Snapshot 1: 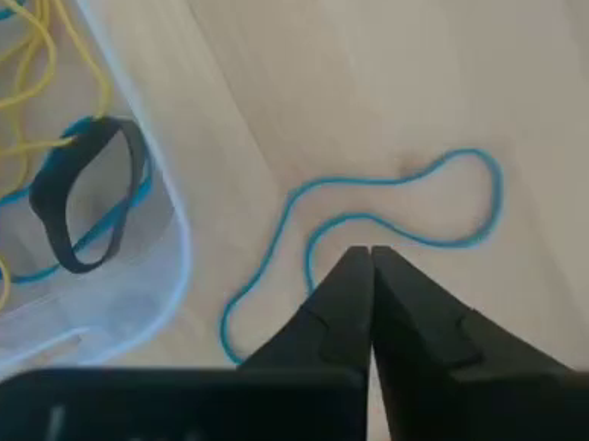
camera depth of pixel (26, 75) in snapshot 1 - 17.9 cm.
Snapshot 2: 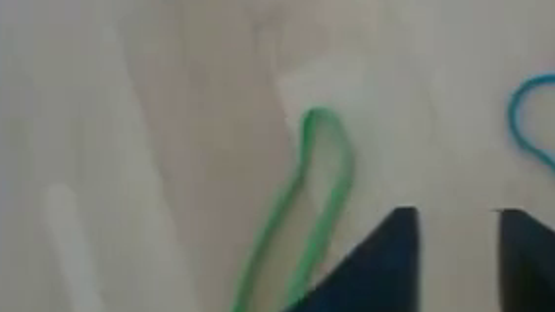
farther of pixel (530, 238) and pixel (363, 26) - Pixel (363, 26).
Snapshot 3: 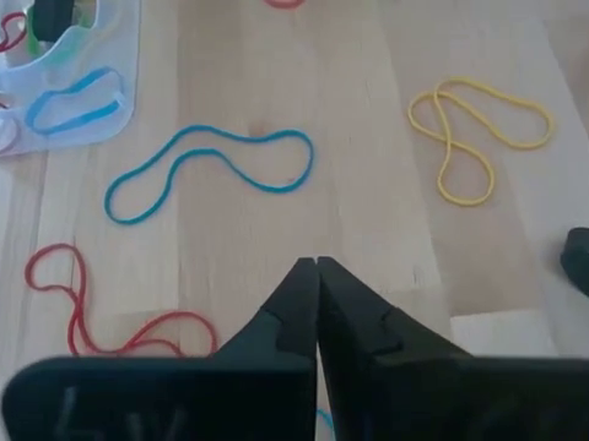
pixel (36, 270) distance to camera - 23.2 cm.
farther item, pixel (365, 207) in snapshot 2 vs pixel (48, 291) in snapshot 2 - Pixel (48, 291) in snapshot 2.
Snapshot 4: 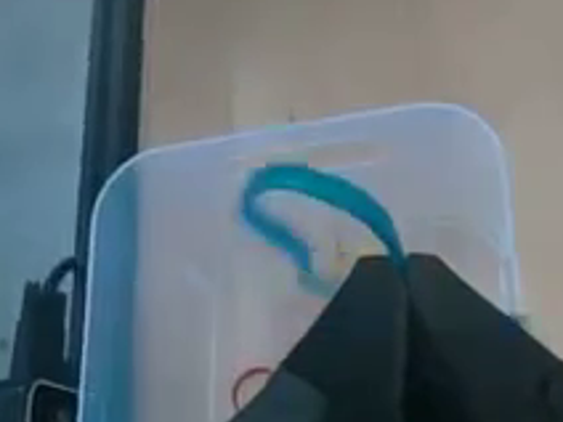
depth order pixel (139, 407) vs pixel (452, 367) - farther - Pixel (139, 407).
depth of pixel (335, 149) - 36.4 cm.
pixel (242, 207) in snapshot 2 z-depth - 21.6 cm.
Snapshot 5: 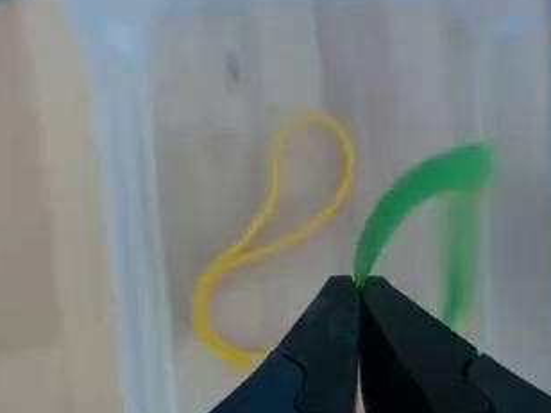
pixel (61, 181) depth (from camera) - 18.0 cm.
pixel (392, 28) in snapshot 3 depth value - 26.4 cm.
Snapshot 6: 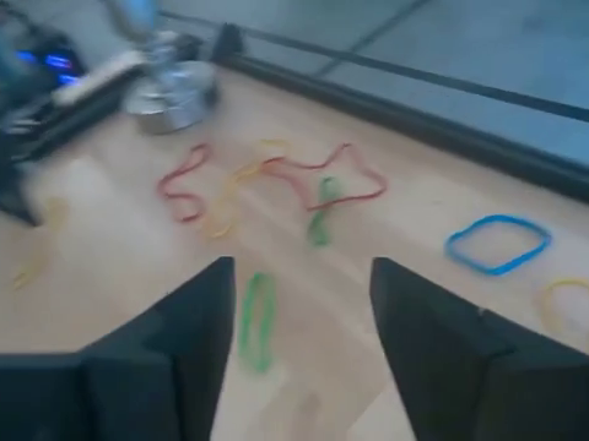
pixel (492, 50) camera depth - 180.2 cm.
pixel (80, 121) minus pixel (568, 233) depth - 26.4 cm.
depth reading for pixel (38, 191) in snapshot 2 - 24.2 cm.
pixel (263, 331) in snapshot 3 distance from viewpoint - 6.7 cm.
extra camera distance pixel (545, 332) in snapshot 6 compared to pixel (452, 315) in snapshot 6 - 18.2 cm.
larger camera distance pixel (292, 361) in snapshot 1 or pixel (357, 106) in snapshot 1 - Pixel (357, 106) in snapshot 1.
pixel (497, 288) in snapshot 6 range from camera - 28.6 cm.
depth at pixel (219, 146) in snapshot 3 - 24.7 cm.
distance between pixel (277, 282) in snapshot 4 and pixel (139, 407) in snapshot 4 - 7.4 cm.
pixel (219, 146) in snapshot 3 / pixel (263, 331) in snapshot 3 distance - 19.5 cm.
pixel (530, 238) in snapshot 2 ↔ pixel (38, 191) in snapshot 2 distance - 19.4 cm.
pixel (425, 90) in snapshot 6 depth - 168.4 cm.
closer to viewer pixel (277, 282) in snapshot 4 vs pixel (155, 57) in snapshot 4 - Pixel (277, 282) in snapshot 4.
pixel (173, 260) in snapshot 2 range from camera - 22.3 cm.
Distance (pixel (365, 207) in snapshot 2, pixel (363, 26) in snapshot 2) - 6.0 cm.
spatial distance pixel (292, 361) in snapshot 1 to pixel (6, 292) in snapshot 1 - 16.2 cm.
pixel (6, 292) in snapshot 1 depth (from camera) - 18.6 cm.
